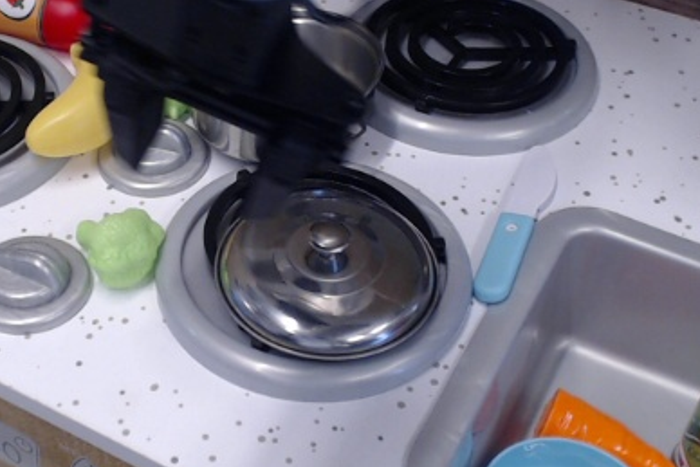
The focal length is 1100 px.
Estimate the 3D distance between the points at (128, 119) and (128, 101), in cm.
1.0
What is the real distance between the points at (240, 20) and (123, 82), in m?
0.06
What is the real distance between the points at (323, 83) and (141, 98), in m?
0.07
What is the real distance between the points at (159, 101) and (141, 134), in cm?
1.5
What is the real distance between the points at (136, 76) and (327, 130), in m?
0.07
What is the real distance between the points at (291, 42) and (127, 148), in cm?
7.5
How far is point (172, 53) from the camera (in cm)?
35.4
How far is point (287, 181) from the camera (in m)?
0.37
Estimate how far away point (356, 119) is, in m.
0.35
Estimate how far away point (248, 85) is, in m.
0.35
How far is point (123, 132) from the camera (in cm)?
38.9
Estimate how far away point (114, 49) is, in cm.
36.9
